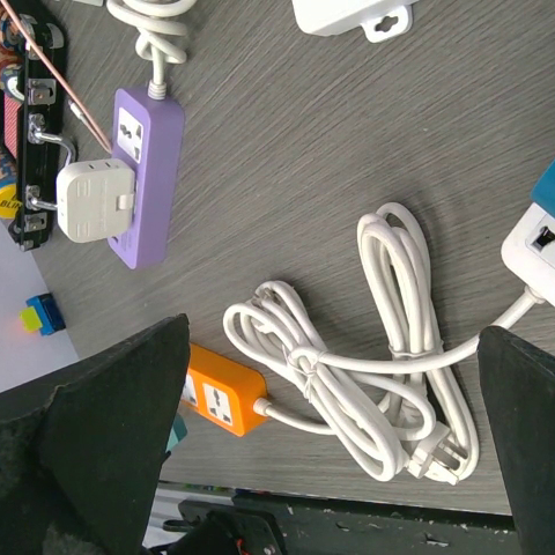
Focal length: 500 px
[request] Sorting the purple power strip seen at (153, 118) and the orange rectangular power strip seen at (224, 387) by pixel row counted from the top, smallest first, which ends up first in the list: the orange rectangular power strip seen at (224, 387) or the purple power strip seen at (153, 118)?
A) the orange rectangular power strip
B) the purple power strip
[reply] B)
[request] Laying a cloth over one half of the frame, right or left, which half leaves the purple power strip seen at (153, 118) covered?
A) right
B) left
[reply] B)
